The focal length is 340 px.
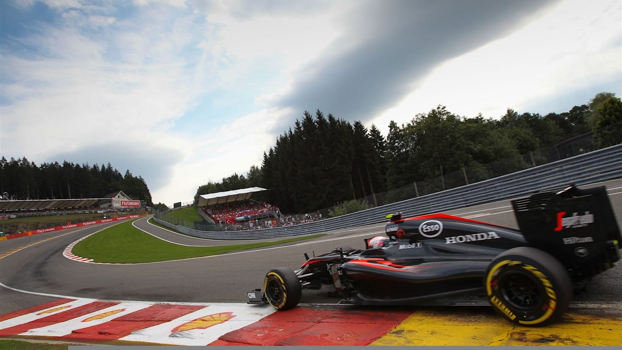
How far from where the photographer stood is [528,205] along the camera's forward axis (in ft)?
10.1

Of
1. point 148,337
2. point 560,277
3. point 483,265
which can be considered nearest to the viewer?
point 560,277

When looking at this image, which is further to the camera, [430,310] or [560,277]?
[430,310]

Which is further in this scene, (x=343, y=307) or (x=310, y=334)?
(x=343, y=307)

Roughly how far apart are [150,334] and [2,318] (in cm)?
566

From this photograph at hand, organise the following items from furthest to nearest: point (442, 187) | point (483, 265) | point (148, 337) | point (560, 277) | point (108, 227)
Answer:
point (108, 227) → point (442, 187) → point (148, 337) → point (483, 265) → point (560, 277)

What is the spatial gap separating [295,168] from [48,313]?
47.7 metres

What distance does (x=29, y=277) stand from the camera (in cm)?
1420

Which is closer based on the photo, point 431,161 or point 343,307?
point 343,307

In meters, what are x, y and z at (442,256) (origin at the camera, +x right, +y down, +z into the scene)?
(1.46, 0.90, 3.77)

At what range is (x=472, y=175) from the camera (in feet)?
54.9

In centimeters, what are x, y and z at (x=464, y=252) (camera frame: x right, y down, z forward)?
(163, 83, 362)

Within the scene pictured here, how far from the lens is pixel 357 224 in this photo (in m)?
21.0

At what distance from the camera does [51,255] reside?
22.1 m

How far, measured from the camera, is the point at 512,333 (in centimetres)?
277

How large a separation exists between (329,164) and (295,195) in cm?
955

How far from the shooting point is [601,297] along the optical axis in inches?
127

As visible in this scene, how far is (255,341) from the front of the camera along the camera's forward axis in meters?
3.76

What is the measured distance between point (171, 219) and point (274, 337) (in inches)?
1918

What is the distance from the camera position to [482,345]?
2.65 m

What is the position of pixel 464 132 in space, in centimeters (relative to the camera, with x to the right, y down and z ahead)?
(2000, -560, 4447)

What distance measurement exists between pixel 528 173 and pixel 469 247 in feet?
43.4

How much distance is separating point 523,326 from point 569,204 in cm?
108
